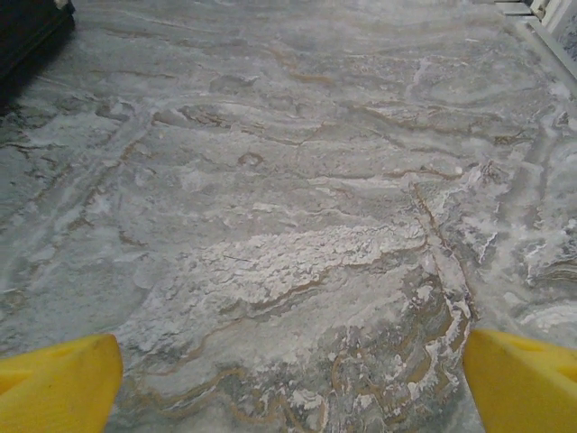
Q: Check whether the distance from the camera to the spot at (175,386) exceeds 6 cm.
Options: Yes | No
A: Yes
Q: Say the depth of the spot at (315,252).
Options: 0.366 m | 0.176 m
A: 0.176 m
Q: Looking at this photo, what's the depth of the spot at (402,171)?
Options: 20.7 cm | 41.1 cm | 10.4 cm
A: 20.7 cm
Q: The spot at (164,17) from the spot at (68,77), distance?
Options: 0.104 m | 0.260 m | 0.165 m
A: 0.104 m
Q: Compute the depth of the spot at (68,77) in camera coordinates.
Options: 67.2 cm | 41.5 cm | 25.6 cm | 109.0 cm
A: 25.6 cm
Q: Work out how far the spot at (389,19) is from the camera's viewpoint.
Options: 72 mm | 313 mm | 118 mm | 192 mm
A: 313 mm
